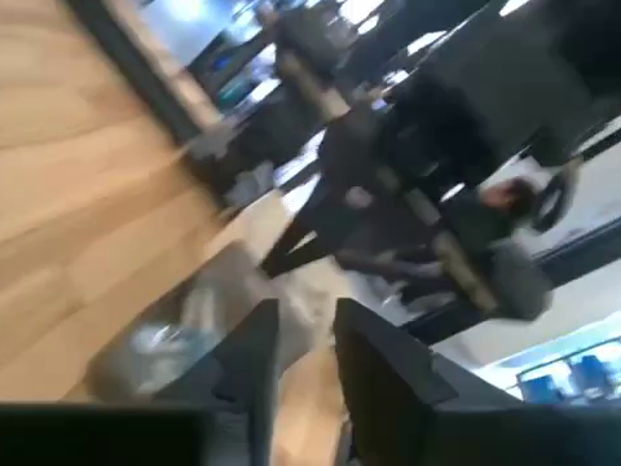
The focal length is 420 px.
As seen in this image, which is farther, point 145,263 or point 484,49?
point 145,263

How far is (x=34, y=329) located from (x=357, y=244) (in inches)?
10.07

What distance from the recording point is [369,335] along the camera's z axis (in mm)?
83

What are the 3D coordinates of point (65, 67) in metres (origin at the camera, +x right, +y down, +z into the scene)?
(-0.300, -0.202, 0.488)

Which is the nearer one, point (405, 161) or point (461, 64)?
point (461, 64)

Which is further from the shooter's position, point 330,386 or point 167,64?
point 167,64

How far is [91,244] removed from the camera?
382mm

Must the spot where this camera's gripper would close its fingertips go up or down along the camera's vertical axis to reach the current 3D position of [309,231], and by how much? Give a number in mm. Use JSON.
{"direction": "up", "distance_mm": 21}

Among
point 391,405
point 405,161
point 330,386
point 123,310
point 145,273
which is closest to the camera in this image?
point 391,405

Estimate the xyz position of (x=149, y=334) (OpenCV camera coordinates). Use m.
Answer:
(-0.138, 0.087, 0.348)

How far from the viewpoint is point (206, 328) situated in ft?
1.274

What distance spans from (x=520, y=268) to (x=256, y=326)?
0.534 feet

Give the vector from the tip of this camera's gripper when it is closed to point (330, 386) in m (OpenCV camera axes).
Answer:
(0.026, 0.193, 0.475)

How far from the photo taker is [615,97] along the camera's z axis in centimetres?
17.2

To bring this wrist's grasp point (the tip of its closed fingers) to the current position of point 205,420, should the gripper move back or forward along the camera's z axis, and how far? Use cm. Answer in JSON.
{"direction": "back", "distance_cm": 7.7}

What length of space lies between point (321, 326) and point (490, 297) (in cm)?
35.5

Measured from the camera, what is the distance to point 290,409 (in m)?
0.489

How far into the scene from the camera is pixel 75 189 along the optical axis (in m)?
0.402

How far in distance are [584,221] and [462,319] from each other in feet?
14.460

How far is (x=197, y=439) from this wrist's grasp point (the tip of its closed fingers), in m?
0.077

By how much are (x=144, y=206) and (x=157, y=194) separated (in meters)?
0.036

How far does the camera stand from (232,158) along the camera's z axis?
1.928 ft

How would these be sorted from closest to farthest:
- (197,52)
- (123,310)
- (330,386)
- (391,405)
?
(391,405), (123,310), (330,386), (197,52)

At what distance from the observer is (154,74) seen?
0.631 m

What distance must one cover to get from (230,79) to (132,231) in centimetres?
157.1

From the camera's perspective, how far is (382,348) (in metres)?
0.077

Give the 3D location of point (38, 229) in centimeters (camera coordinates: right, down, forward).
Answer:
(-23.7, -0.3, 34.4)
